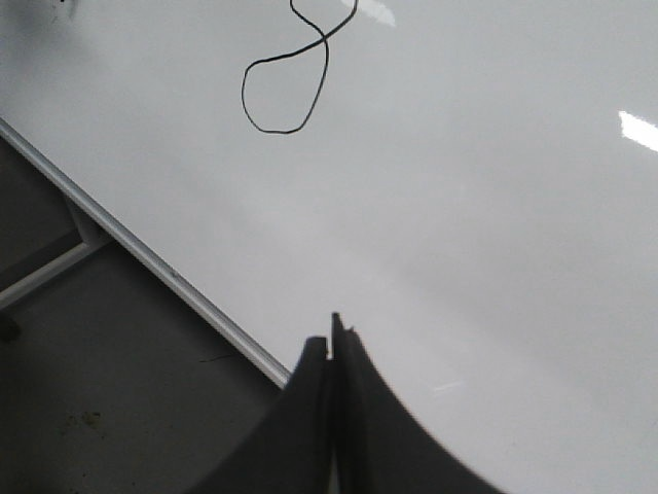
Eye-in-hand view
need distance the surface at <466, 439> to the surface at <236, 400>
=> 859 millimetres.
Which is closer: the surface at <131, 152>, the surface at <600, 449>?
=> The surface at <600, 449>.
Is the distance from the camera to the surface at <84, 329> smaller than the distance from the camera to the surface at <141, 201>? Answer yes or no.
=> No.
closer to camera: the surface at <466, 439> or the surface at <236, 400>?
=> The surface at <466, 439>.
From the camera, how far is the surface at <98, 280>?
=> 1269 millimetres.
What's the 3D distance the surface at <84, 329> to the surface at <131, 152>?
=> 849 millimetres.
